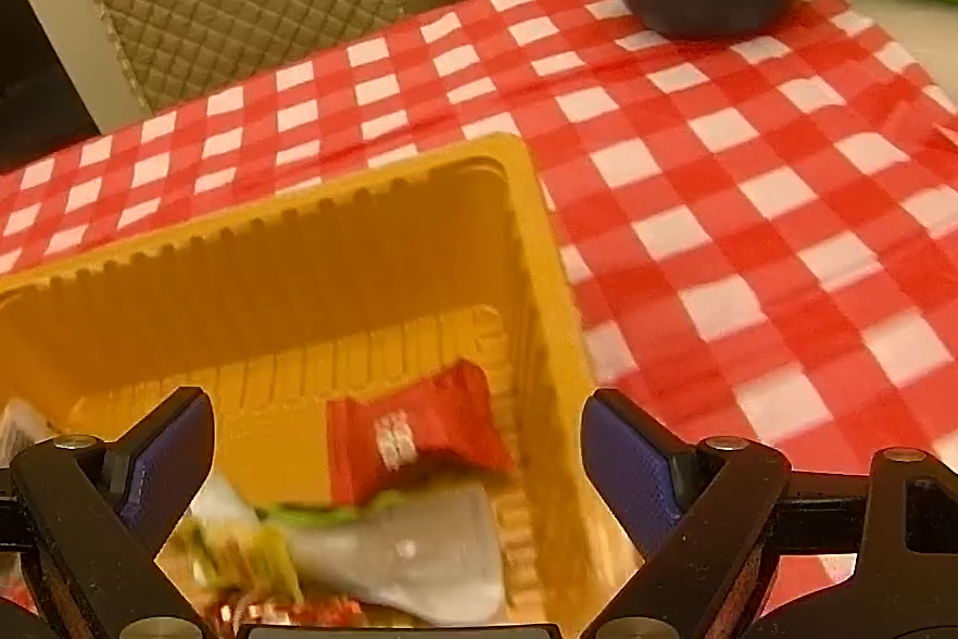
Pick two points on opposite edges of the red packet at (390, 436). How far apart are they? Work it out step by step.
True size ~ 6.2 cm
Edges: (328, 451), (491, 414)
Size in the image = sqrt((491 - 328)**2 + (451 - 414)**2) = 167 px
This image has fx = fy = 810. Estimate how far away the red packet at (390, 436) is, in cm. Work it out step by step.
Depth = focal length * true size / size in the image = 810 * 6.2 / 167 = 30.1 cm
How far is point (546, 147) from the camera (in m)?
0.417
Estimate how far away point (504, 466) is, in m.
0.271
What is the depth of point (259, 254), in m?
0.341
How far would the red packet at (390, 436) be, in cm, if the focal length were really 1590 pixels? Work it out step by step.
Depth = focal length * true size / size in the image = 1590 * 6.2 / 167 = 59.0 cm
